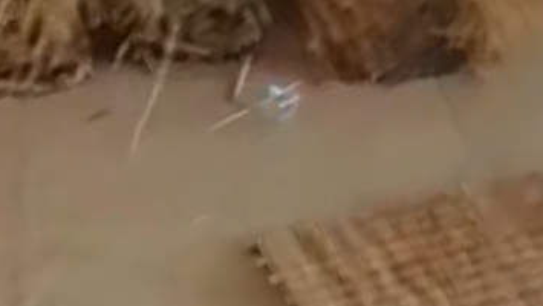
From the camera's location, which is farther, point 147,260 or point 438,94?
point 438,94

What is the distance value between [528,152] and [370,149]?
0.225m

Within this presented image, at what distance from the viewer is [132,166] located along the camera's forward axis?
4.874 feet

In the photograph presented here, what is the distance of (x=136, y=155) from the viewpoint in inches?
59.26

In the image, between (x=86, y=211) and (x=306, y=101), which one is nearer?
(x=86, y=211)

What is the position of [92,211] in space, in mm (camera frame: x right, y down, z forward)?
(-214, 71, 1392)

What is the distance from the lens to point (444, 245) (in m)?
1.320

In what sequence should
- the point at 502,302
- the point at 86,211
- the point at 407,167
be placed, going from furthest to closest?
1. the point at 407,167
2. the point at 86,211
3. the point at 502,302

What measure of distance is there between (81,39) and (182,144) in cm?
19.8

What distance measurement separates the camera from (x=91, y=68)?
1.624 meters

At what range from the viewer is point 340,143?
1.566 metres

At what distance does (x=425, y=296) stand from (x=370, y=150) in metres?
0.352

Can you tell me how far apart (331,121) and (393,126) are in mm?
89

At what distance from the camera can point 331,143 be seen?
5.142 feet

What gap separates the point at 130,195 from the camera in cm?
143.0

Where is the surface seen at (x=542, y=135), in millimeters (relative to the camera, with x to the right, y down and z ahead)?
(384, -26, 1603)

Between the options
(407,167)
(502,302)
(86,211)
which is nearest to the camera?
(502,302)

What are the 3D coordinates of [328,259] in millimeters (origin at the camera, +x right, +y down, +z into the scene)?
(64, 121, 1300)

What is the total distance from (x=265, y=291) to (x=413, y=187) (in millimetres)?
357

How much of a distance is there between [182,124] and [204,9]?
17.1 cm

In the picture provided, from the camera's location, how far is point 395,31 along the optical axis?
64.08 inches

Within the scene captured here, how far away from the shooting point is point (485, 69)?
1.655m

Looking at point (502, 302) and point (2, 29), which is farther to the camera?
point (2, 29)
